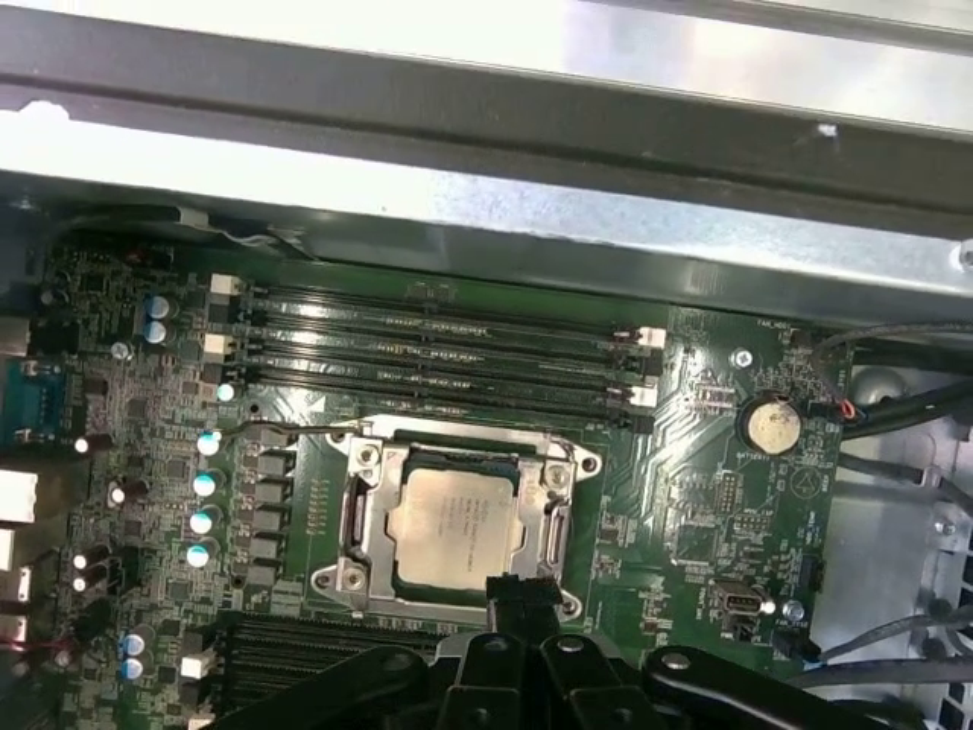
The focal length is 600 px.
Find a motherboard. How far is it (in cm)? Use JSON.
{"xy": [315, 447], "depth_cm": 22.7}
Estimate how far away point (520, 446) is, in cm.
22.7
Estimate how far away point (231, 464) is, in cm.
22.6
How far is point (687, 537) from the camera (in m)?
0.233
